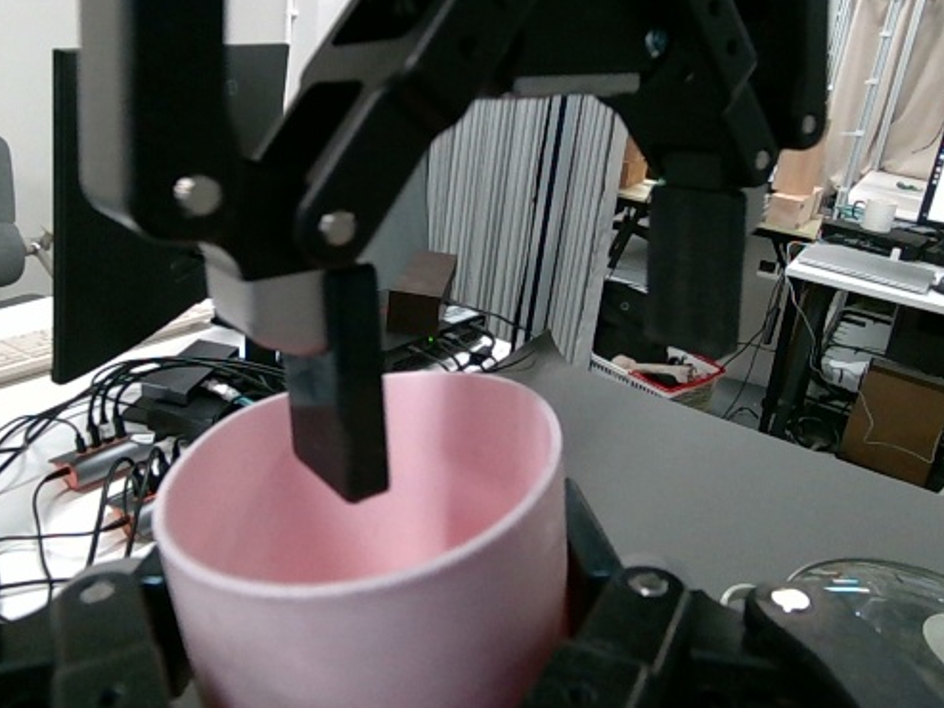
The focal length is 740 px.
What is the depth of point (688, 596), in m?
0.11
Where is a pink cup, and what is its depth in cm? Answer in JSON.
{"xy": [412, 597], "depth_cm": 10.2}
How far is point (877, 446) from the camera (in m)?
2.44
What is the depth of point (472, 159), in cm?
138.8
